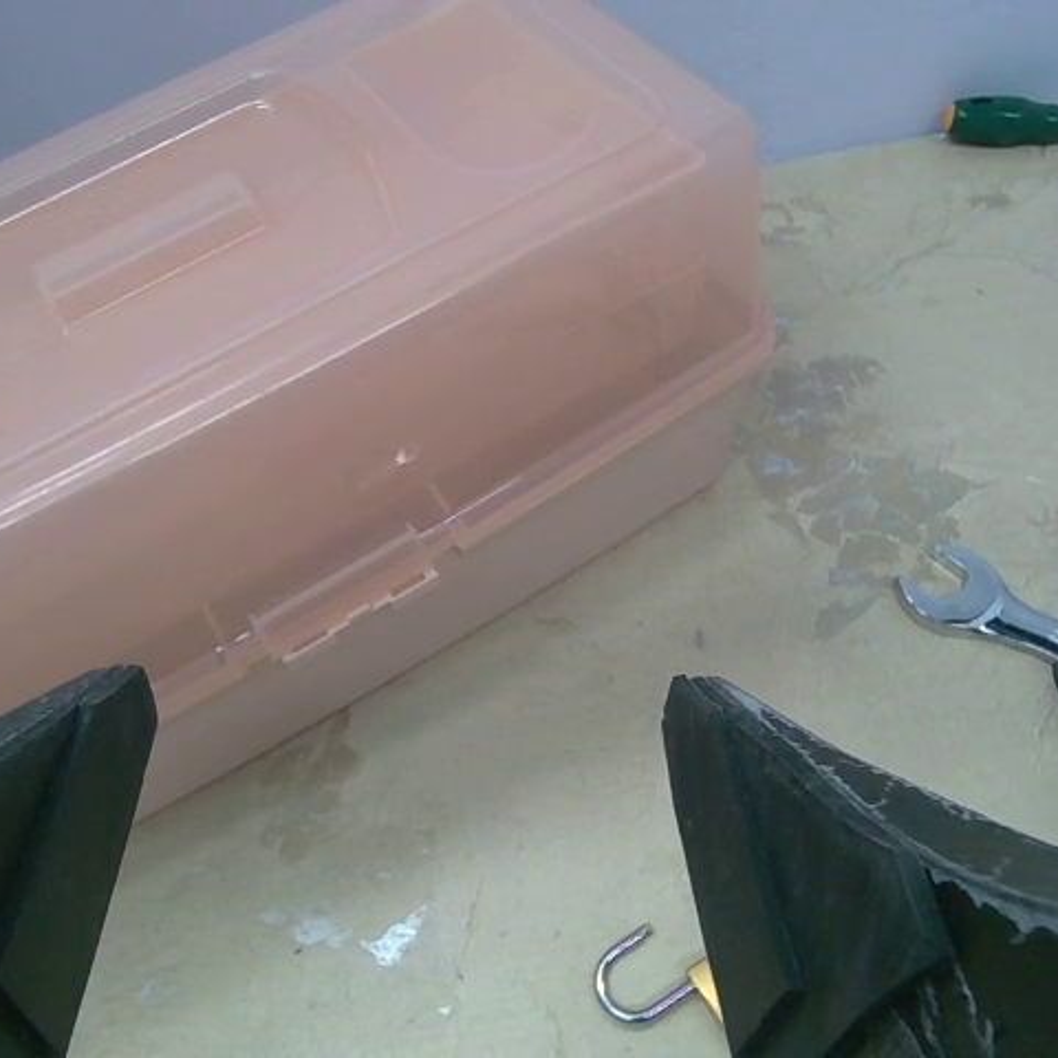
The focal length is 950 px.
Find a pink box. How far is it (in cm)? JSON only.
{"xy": [250, 384], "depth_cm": 29.1}
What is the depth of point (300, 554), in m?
0.337
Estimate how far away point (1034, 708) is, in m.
0.402
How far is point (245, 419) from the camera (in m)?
0.291
